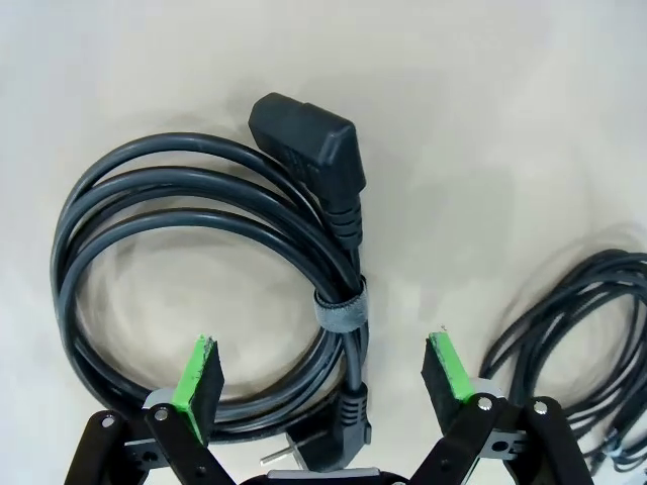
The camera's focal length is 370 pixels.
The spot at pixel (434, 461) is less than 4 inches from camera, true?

yes

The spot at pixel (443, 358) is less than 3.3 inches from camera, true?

no

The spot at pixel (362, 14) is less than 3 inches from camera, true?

no

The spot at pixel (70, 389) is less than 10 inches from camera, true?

yes

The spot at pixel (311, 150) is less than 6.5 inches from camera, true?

yes

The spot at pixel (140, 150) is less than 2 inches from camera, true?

no

